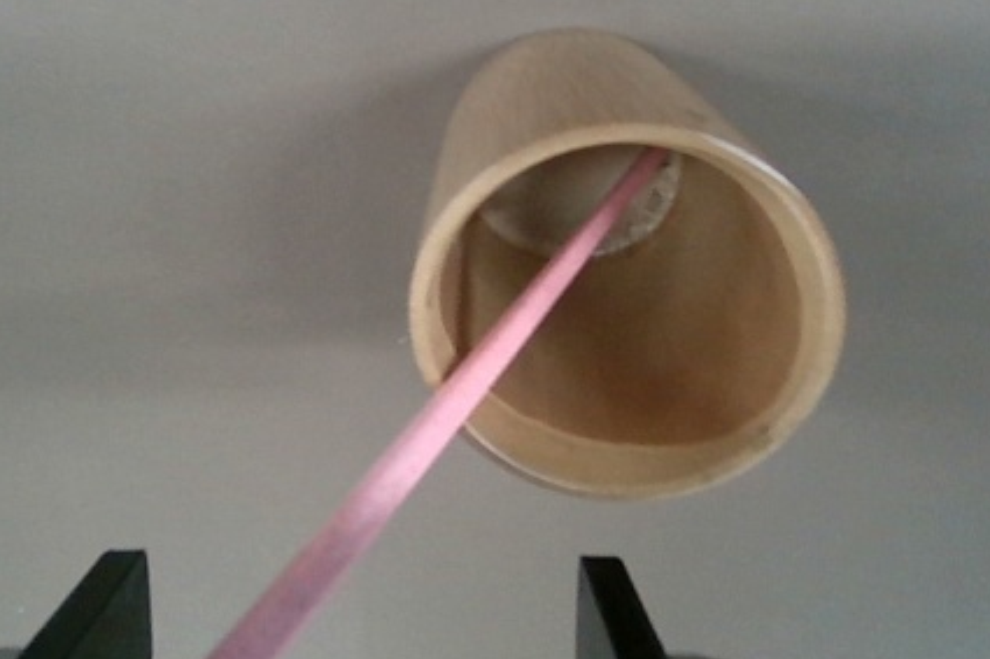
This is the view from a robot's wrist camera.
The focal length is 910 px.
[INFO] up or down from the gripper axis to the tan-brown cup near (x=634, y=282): Up.
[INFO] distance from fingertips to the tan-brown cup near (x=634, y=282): 13.5 cm.
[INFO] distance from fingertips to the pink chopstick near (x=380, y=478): 2.4 cm.
